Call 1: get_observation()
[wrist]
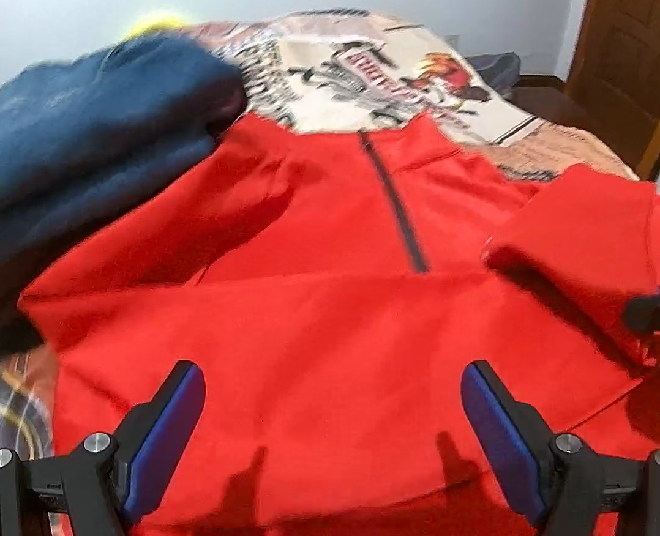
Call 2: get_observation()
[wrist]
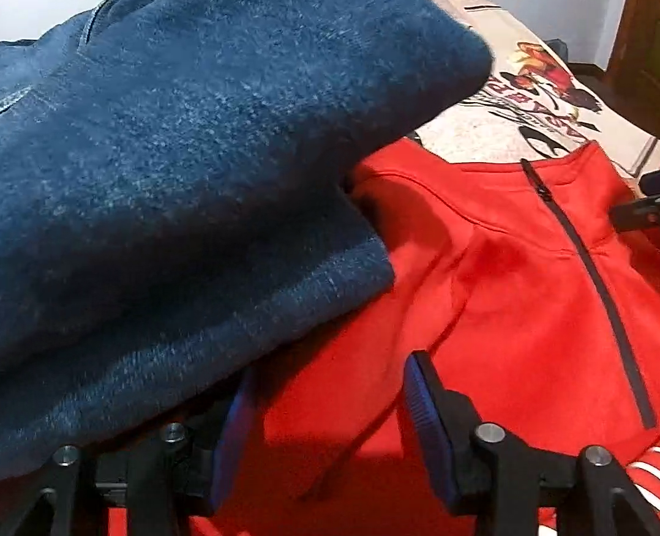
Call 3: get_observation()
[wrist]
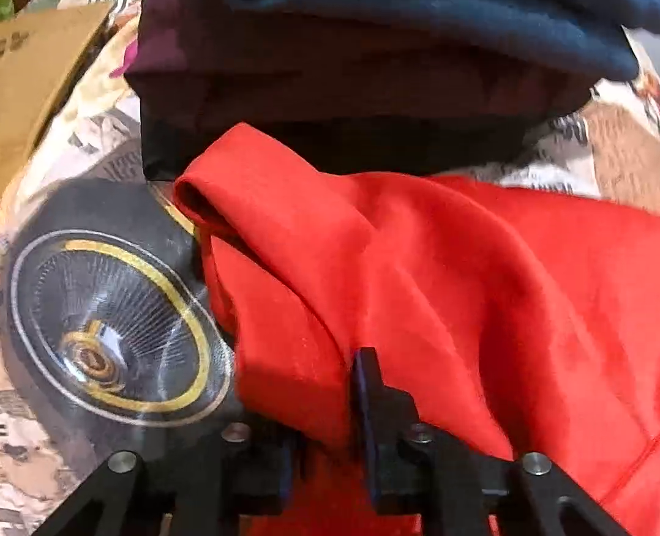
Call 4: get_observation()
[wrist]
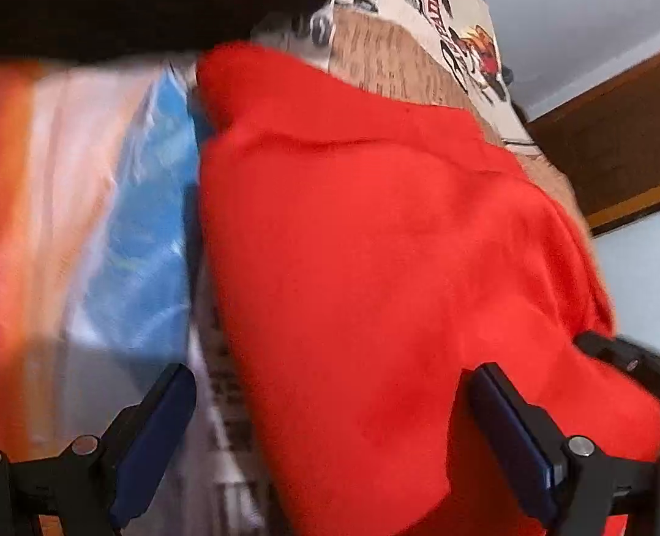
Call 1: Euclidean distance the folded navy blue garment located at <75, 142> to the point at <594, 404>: 32.9 cm
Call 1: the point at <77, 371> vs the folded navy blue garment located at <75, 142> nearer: The folded navy blue garment located at <75, 142>
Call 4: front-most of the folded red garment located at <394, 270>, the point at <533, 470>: The point at <533, 470>
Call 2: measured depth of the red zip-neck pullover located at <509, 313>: 15.2 cm
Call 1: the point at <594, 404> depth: 15.9 cm
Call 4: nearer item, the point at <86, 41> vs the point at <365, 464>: The point at <365, 464>
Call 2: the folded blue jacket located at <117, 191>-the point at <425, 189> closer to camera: The folded blue jacket located at <117, 191>
